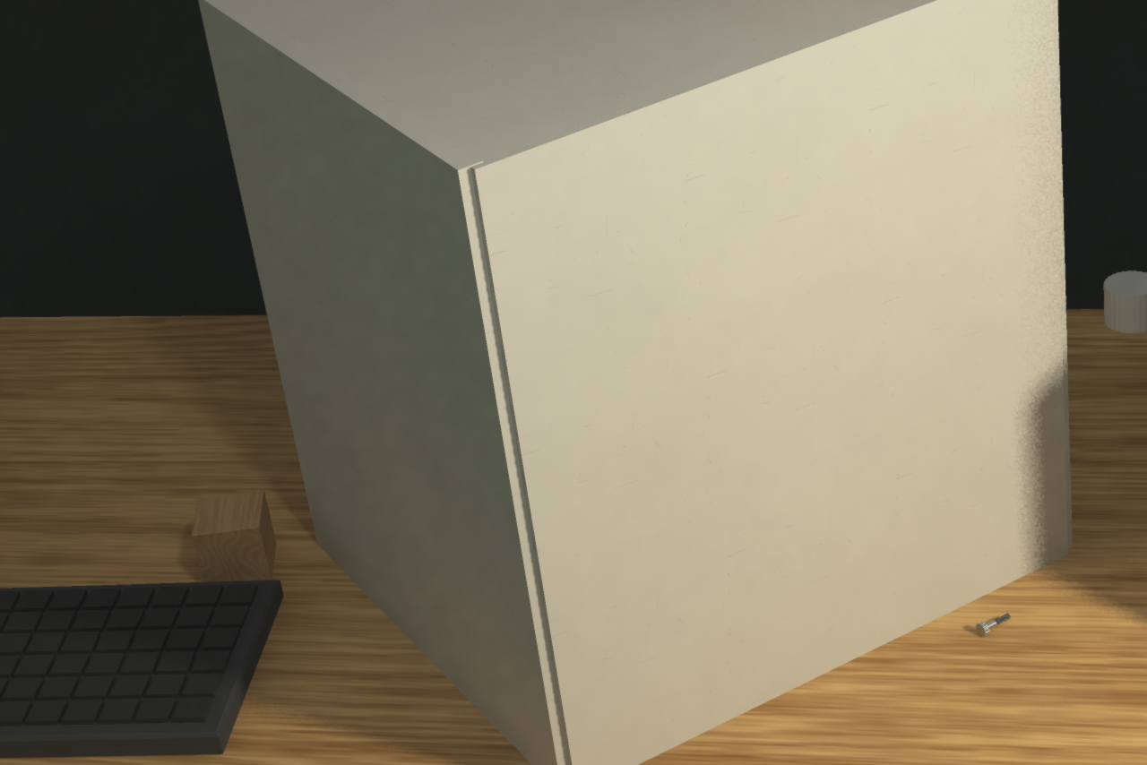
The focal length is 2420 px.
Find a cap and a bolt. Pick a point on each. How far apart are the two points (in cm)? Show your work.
Cap: at (1125, 302), depth ≈ 140.7 cm
Bolt: at (986, 627), depth ≈ 118.3 cm
Offset in the image plane ≈ 20.5 cm
Depth offset = 140.7 - 118.3 = 22.4 cm
Distance = √(offset in the image plane² + depth offset²) = √(20.5² + 22.4²) = 30.4 cm
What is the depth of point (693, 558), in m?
1.10
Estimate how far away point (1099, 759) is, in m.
1.10
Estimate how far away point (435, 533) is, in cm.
114.8
